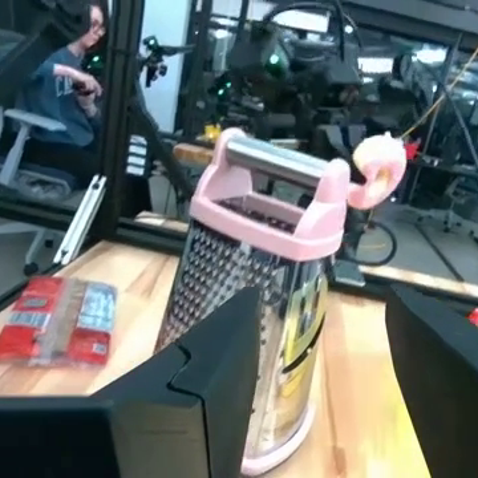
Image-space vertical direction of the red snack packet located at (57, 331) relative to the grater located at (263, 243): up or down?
down
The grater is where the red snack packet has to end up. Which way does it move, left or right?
right
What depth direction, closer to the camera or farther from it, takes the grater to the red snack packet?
farther
